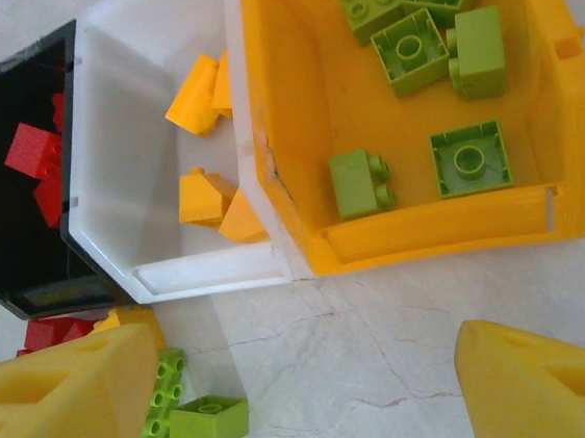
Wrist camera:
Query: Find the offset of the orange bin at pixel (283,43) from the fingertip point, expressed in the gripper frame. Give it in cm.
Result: The move is 1.0 centimeters to the left, 4.8 centimeters up and 15.0 centimeters forward.
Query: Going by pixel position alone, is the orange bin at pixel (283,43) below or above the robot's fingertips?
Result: The orange bin at pixel (283,43) appears above the robot's fingertips in the image.
